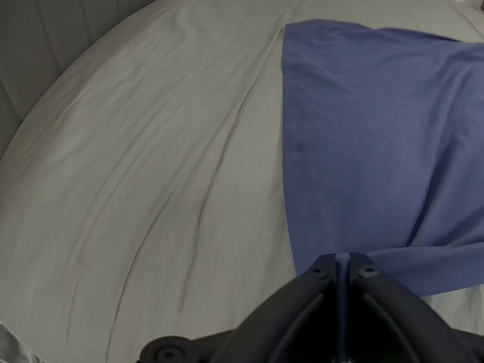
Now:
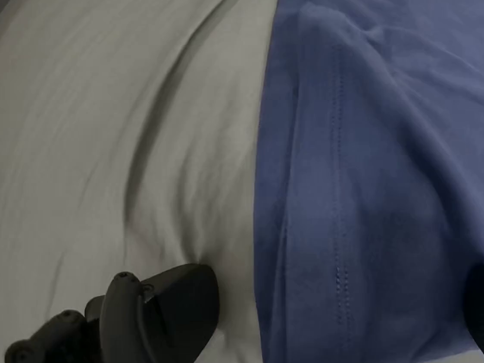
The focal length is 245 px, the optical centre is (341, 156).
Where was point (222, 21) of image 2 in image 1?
[261, 92]
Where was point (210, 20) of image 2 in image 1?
[256, 92]
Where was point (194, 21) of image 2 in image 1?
[249, 93]
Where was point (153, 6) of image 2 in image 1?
[223, 87]
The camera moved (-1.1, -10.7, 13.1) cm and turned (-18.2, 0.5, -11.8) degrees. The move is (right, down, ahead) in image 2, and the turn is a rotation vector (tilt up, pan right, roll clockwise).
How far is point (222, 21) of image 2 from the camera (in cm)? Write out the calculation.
In image 1: (261, 92)
Lens distortion: too large to triangulate
Depth ≈ 9.9 cm
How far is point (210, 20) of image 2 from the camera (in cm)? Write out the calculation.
In image 1: (256, 92)
Lens distortion: too large to triangulate
Depth ≈ 9.8 cm
